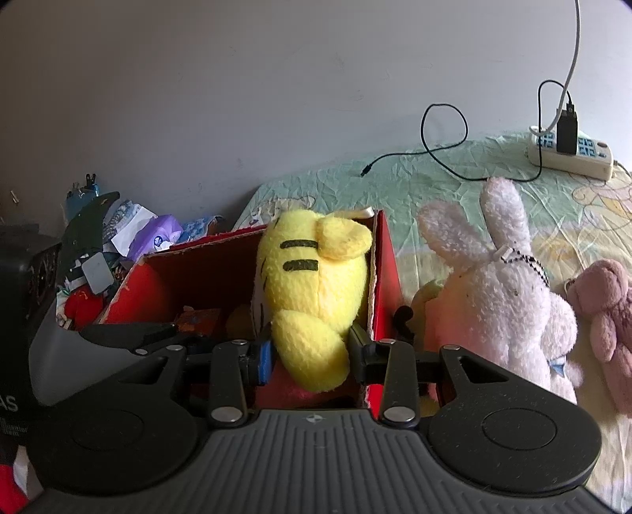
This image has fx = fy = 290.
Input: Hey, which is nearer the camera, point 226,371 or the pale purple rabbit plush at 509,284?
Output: Point 226,371.
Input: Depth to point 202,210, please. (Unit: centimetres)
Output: 78.0 cm.
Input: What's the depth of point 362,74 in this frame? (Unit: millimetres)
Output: 468 mm.
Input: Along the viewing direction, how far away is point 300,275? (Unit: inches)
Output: 5.5 in.
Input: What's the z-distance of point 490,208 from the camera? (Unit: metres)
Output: 0.145 m.
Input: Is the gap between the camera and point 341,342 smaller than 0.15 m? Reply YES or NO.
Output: YES.
